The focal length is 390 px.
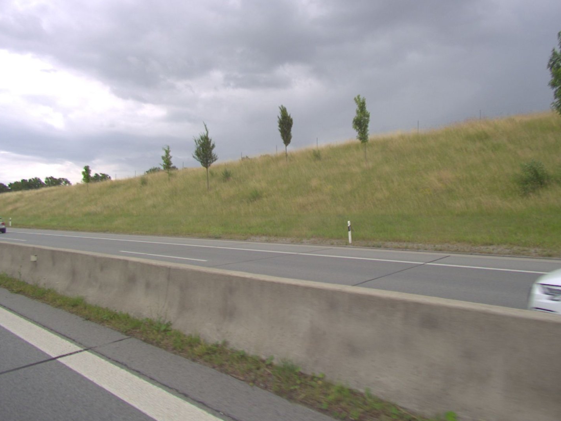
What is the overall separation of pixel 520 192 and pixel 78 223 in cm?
4167

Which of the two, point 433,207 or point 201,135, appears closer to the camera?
point 433,207

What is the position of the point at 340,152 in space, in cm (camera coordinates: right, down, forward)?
(584, -554, 3822)

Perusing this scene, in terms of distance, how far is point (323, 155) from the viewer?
1468 inches

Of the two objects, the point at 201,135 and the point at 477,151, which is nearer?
the point at 477,151

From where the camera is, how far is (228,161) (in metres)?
47.1

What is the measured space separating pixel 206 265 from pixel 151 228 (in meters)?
22.7

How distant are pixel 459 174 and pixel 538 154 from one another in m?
4.71

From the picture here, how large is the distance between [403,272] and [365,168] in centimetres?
2045

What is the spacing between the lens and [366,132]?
101ft

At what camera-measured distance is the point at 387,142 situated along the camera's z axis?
34979 mm

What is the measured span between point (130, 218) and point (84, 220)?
8400 millimetres

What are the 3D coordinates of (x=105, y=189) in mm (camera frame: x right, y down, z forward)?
(-26229, -3052, 57859)

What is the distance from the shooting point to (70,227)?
41.7 m

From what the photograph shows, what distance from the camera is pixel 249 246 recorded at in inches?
790

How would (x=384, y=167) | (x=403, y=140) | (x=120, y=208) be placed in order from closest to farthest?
(x=384, y=167) → (x=403, y=140) → (x=120, y=208)

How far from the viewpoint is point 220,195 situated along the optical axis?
120ft

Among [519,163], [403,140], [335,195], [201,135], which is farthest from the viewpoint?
[201,135]

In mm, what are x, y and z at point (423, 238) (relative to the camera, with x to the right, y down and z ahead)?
(6577, 1238, 18160)

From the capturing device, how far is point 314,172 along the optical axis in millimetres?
34188

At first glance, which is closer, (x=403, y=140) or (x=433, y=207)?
(x=433, y=207)

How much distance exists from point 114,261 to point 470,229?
15030 mm

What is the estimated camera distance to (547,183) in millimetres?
19535
